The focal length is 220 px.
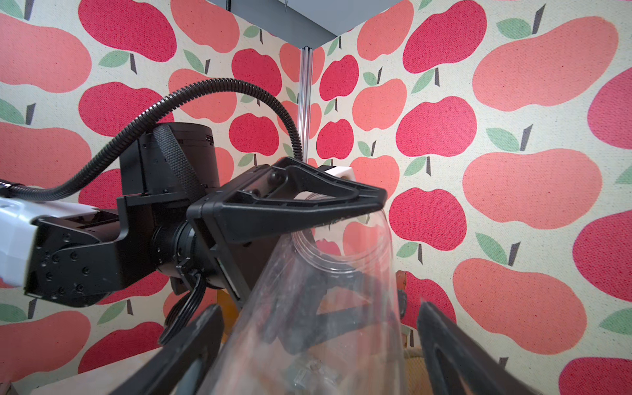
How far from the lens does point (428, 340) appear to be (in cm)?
8.7

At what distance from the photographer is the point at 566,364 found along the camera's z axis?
366mm

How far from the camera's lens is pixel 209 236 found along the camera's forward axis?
0.383 feet

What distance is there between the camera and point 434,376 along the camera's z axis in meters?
0.083

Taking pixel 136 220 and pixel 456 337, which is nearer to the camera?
pixel 456 337

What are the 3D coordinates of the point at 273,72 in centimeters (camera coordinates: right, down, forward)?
(-16.5, -41.6, 83.6)

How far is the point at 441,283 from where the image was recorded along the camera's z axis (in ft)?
1.687

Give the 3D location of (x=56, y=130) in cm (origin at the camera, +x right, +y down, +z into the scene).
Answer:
(-60.4, -13.0, 51.1)

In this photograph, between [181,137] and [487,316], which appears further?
[487,316]

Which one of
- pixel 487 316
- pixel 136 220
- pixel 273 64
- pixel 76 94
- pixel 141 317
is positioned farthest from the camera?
pixel 273 64

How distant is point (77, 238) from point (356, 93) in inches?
29.33

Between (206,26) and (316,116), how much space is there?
446 mm

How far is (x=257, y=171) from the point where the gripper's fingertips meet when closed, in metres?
0.089

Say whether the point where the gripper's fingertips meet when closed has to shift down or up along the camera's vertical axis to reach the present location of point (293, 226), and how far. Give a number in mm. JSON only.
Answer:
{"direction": "up", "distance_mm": 35}

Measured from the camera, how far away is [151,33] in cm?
60.0

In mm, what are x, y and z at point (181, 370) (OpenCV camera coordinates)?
(-43, 53, 69)

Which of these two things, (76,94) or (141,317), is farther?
(141,317)

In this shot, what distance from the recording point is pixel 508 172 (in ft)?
1.433

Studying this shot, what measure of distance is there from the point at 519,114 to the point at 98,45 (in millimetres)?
957

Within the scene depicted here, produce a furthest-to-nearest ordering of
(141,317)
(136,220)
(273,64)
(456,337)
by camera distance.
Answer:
(273,64) → (141,317) → (136,220) → (456,337)

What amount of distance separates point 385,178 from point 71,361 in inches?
36.95

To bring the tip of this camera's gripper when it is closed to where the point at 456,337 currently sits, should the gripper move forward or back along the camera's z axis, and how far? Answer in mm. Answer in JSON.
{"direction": "back", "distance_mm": 23}

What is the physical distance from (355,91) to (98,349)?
1.021 meters

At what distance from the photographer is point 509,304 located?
42.3 centimetres

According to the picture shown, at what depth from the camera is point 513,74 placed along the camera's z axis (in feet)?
1.447

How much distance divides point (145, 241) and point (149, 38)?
691mm

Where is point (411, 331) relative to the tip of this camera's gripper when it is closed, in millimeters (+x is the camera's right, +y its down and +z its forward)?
(238, 281, 462)
